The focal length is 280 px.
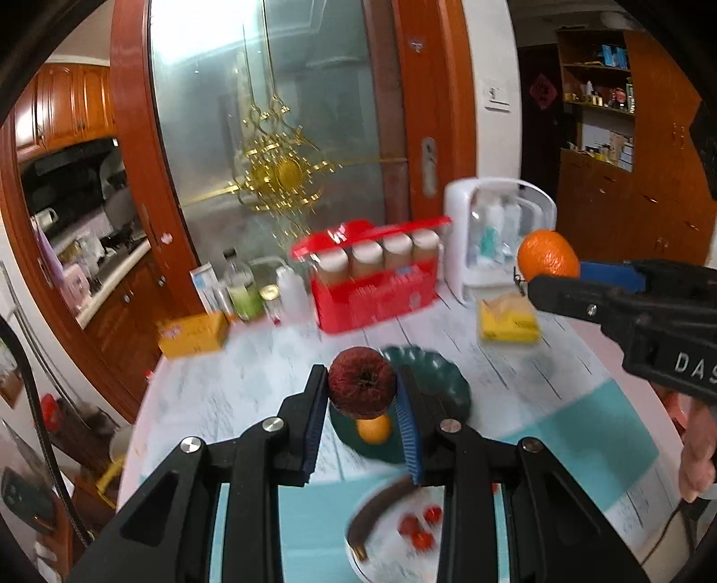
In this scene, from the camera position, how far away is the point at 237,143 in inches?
20.75

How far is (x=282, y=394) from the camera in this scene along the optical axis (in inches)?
19.48

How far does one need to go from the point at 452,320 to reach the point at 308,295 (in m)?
0.362

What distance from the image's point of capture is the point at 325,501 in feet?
1.074

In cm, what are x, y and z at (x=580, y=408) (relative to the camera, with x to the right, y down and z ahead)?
(42.2, 19.8, 36.5)

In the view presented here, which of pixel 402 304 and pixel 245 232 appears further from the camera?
pixel 245 232

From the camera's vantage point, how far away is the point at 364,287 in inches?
21.21

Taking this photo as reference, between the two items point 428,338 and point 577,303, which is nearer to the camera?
point 577,303

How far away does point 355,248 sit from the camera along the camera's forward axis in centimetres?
51.4

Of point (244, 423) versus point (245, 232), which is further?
point (245, 232)

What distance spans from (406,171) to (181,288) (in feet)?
2.296

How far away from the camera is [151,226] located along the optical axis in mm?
560

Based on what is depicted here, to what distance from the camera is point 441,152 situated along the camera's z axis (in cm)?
59.9

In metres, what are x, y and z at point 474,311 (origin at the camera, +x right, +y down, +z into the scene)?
(0.283, 0.019, 0.621)

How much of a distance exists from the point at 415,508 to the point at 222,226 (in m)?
0.732

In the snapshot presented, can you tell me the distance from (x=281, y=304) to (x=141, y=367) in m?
1.237

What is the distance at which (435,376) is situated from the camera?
483mm
